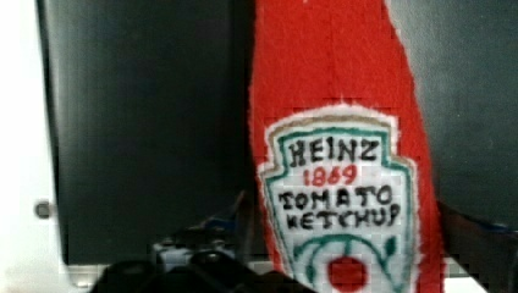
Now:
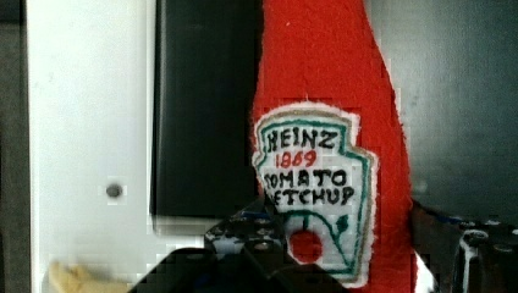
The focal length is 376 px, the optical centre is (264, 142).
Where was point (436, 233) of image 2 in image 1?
on the gripper
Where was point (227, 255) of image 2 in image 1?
on the gripper
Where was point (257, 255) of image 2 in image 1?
on the gripper
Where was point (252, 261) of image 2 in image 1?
on the gripper
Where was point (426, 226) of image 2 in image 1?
on the gripper
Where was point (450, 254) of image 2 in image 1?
on the gripper
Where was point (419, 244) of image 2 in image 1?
on the gripper
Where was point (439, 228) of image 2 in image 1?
on the gripper
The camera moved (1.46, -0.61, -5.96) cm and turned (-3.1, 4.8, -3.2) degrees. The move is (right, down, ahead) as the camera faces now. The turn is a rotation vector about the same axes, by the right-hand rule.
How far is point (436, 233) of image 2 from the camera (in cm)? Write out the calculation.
Match in image 1: it moves with the camera, so can't triangulate
Estimated depth ~ 13.7 cm
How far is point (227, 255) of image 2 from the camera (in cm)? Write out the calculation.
Match in image 1: it moves with the camera, so can't triangulate
Estimated depth ~ 11.0 cm
